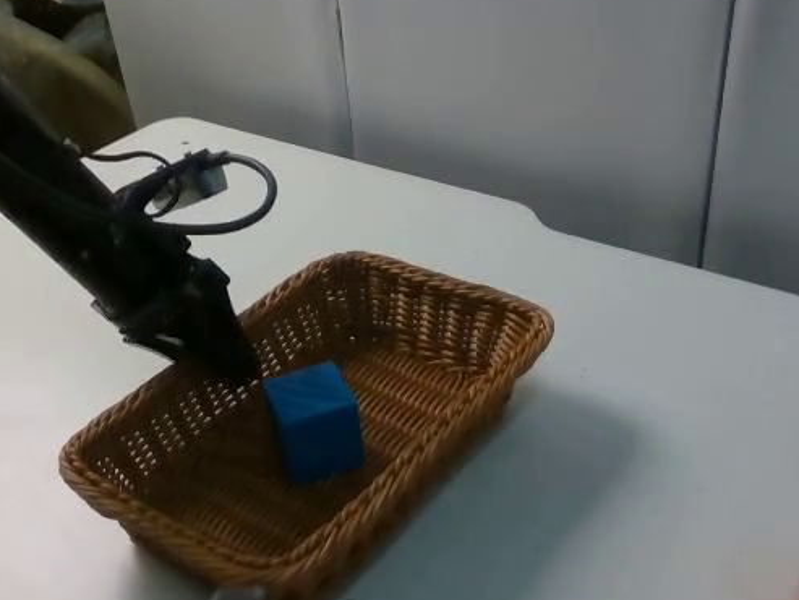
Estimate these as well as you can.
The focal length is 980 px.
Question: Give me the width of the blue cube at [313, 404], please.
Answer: 5.3 cm

